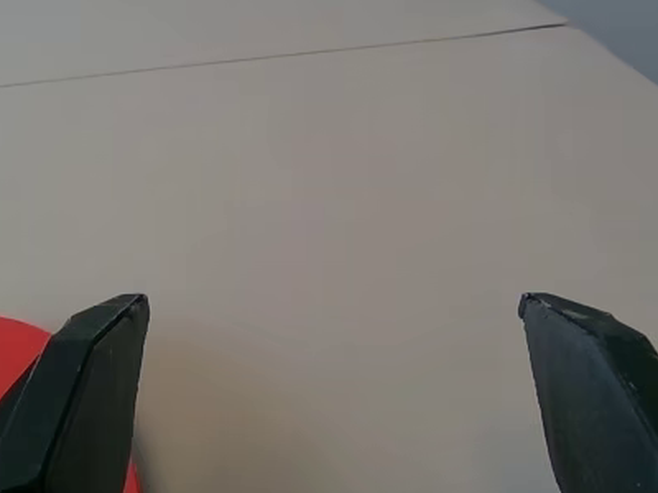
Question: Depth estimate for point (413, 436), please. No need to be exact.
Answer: 18 cm

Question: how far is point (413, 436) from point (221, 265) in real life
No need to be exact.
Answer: 10 cm

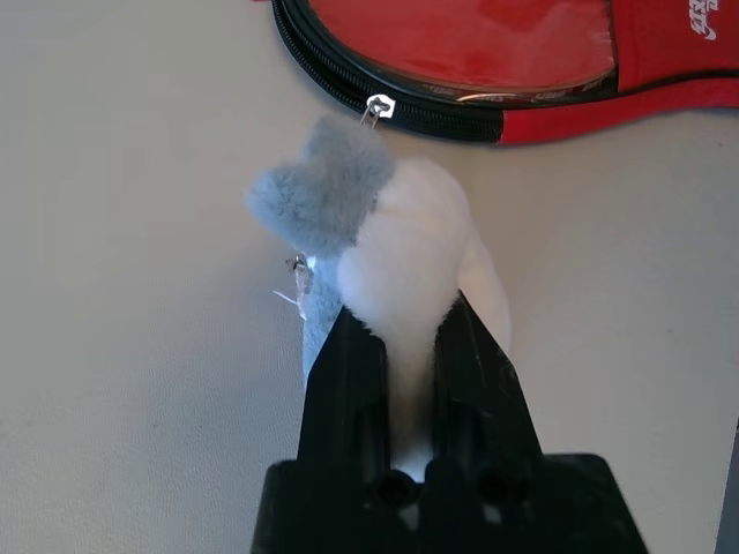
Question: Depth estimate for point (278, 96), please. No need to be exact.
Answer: 20 cm

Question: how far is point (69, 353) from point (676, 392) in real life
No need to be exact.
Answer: 22 cm

